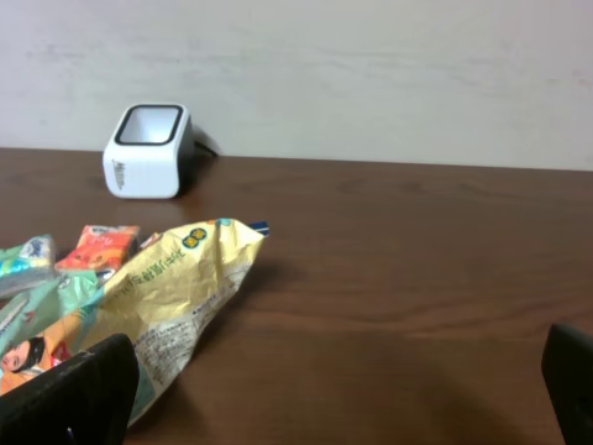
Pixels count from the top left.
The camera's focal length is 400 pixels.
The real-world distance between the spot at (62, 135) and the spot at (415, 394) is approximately 0.633 m.
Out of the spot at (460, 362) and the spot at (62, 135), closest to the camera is the spot at (460, 362).
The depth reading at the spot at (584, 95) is 0.515 m.
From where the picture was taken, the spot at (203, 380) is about 0.285 m away.
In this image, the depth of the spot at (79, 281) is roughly 0.322 m.
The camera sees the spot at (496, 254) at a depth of 0.394 m.
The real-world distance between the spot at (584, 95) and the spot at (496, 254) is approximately 0.308 m.
